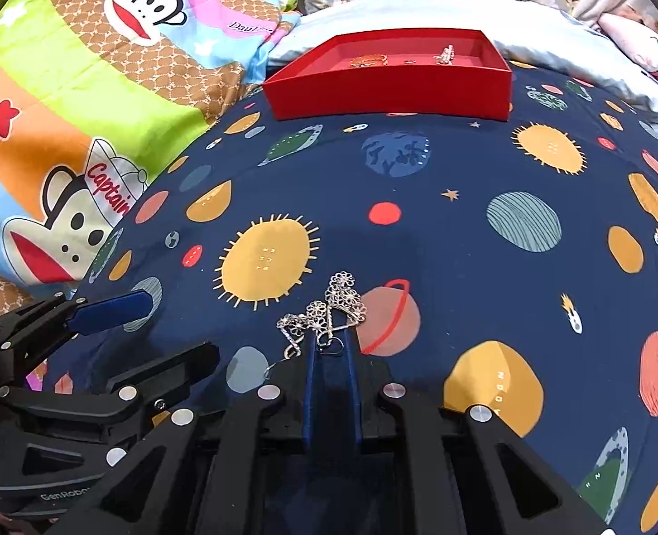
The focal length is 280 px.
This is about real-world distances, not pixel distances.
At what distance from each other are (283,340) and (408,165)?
0.458 feet

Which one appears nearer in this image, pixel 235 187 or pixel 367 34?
pixel 235 187

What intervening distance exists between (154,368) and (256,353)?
0.06 metres

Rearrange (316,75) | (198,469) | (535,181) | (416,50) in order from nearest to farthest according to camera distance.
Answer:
(198,469) → (535,181) → (316,75) → (416,50)

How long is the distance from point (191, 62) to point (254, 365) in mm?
543

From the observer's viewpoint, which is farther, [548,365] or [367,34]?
[367,34]

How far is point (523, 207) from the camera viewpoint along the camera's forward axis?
0.459 feet

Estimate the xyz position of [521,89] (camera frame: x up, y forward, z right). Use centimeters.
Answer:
(20.6, 21.8, 22.3)

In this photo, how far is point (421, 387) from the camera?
107 millimetres

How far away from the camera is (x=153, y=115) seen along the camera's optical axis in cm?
29.8

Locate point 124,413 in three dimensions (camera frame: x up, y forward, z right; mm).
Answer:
(-47, 63, -66)

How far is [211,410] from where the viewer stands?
12.3cm

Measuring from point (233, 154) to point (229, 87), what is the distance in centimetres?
23.0

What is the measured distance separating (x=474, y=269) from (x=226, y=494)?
13.8 centimetres

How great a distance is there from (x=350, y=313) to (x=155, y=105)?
41.5 cm

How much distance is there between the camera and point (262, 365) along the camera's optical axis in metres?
0.13

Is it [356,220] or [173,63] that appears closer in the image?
[356,220]

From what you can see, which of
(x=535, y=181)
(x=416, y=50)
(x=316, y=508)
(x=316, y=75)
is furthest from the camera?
(x=416, y=50)

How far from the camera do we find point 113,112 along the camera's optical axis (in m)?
0.26

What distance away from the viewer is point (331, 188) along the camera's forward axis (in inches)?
7.43

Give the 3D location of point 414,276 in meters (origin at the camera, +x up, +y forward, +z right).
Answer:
(-0.004, 0.137, 0.043)

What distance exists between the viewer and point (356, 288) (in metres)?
0.14

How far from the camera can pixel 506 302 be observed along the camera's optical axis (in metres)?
0.12
